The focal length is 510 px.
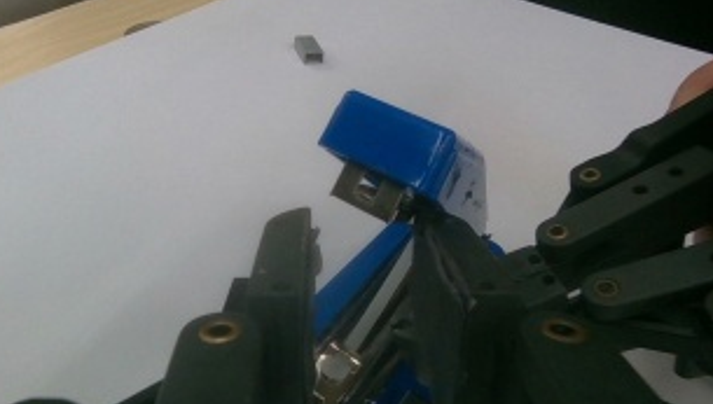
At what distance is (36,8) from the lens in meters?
1.432

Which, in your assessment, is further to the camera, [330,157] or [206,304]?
[330,157]

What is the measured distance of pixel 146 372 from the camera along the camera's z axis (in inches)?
6.15

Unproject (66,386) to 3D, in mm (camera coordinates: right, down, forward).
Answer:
(-90, 57, 148)

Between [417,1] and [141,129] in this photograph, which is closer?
[141,129]

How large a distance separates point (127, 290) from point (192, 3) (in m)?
0.320

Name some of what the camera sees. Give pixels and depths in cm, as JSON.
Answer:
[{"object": "strip", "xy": [312, 47], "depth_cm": 32.9}]

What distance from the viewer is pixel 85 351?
0.517 ft

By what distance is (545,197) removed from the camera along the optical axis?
0.861 ft

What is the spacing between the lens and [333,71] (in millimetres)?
325

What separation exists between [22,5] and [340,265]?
1.629 metres

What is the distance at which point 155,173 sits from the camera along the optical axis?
226mm

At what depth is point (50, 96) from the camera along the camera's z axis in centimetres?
25.5

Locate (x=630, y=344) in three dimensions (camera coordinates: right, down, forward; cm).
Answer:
(6.1, 3.2, 11.8)

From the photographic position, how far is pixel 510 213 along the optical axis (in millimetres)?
248

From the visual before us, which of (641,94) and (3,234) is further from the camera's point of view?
(641,94)

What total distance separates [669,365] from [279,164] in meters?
0.181
